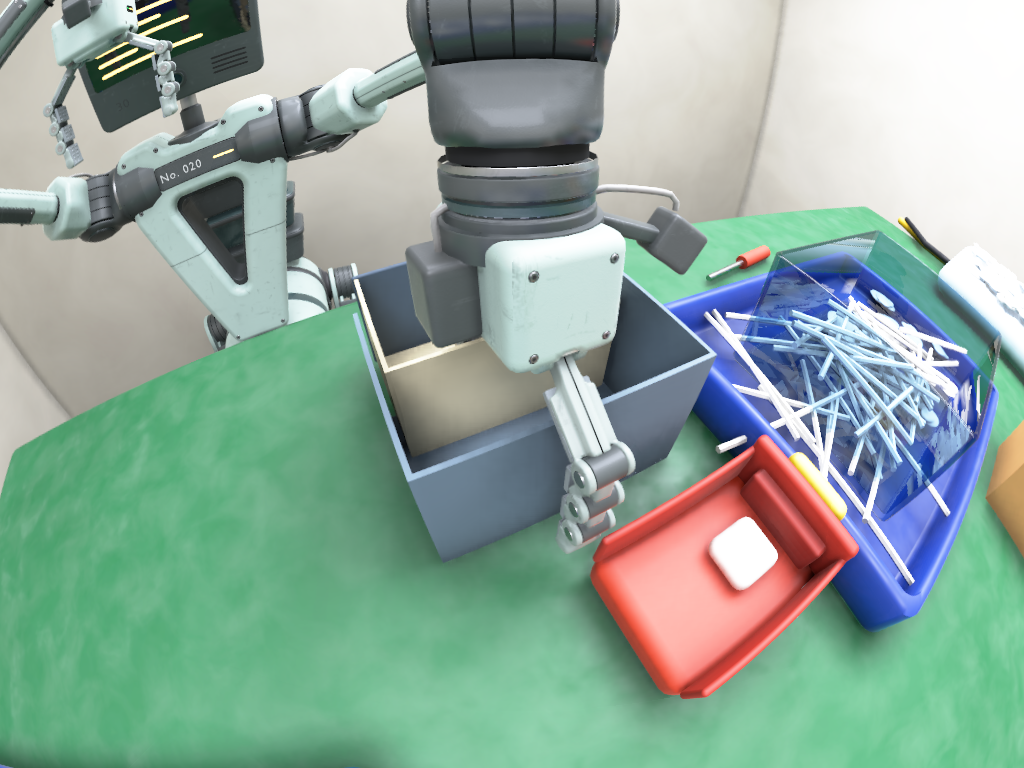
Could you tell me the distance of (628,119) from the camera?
4.897 ft

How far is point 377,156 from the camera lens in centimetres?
120.9

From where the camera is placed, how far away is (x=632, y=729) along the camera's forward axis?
0.575ft

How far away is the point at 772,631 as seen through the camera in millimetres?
156

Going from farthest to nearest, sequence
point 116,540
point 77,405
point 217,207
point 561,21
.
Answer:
point 77,405 > point 217,207 > point 116,540 > point 561,21

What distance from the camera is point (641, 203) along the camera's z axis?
6.097ft

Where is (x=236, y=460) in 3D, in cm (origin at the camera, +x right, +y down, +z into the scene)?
(-23.5, 6.5, 29.8)

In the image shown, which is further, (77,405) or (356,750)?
(77,405)

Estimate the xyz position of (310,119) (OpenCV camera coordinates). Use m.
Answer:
(-0.307, -0.403, 0.495)

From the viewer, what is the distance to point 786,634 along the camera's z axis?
8.00 inches

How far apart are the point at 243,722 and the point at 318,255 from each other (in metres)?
1.472

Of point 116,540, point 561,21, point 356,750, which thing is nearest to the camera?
point 561,21

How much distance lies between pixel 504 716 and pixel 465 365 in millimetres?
216

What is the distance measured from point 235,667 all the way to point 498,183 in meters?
0.314

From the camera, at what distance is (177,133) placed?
0.810 m

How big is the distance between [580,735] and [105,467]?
483mm

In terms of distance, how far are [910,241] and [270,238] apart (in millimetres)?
1518

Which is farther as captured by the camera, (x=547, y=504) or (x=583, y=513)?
(x=547, y=504)

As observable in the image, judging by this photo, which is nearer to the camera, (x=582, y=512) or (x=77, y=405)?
(x=582, y=512)

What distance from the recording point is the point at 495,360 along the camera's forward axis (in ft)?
0.888

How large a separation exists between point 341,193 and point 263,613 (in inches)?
53.81

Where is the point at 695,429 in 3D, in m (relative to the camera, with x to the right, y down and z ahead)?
(0.153, 0.038, 0.324)

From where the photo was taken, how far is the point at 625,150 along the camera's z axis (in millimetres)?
1603
